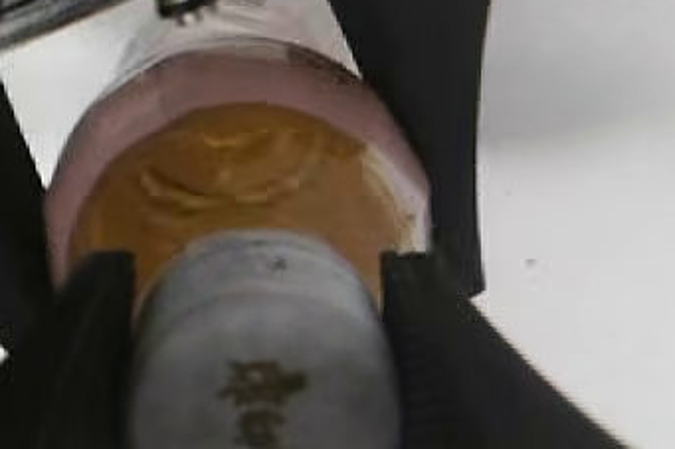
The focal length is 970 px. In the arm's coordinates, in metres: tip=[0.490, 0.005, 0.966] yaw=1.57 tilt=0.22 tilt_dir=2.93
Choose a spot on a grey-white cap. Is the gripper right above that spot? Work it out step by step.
Grey-white cap: pixel (266, 388)
Spot straight below the gripper: (263, 330)
Gap right in the picture ≈ -0.001 m
Gap up in the picture ≈ 0.003 m
Picture right, in the arm's axes = (cos(yaw), sin(yaw)) = (cos(1.57), sin(1.57)) = (0.001, 1.000)
Picture up, in the arm's axes = (-sin(yaw), cos(yaw)) = (-1.000, 0.001)
Move = gap right · picture right + gap up · picture up = -0.001 · (0.001, 1.000) + 0.003 · (-1.000, 0.001) = (-0.003, -0.001) m
Goal = tip + move = (0.490, 0.005) + (-0.003, -0.001) = (0.487, 0.004) m
Distance to move = √((-0.003)² + (-0.001)²) = 0.003 m
Lined up (within 0.02 m)? 0.003 < 0.02, so yes
